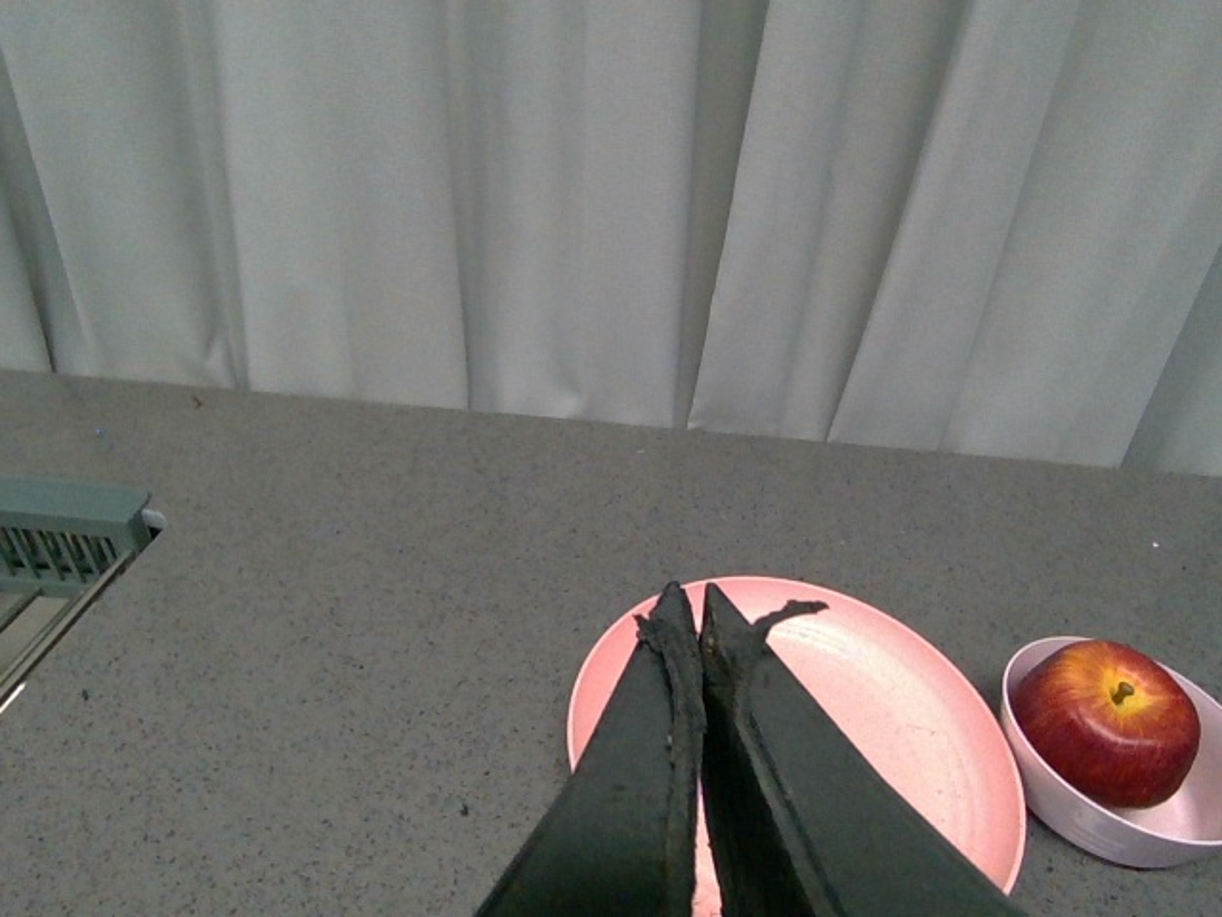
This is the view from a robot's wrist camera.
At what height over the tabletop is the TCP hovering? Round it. 0.28 m
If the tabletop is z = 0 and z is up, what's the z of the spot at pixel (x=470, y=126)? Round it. 0.25 m
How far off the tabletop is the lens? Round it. 0.35 m
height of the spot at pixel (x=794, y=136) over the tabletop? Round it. 0.26 m
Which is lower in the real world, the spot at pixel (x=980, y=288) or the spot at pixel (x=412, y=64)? the spot at pixel (x=980, y=288)
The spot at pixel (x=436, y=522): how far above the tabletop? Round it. 0.00 m
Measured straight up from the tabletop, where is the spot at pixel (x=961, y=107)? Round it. 0.29 m
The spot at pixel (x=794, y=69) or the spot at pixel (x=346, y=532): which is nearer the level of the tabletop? the spot at pixel (x=346, y=532)
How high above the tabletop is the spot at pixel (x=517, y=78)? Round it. 0.28 m
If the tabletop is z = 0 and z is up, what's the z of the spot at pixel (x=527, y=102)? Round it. 0.27 m
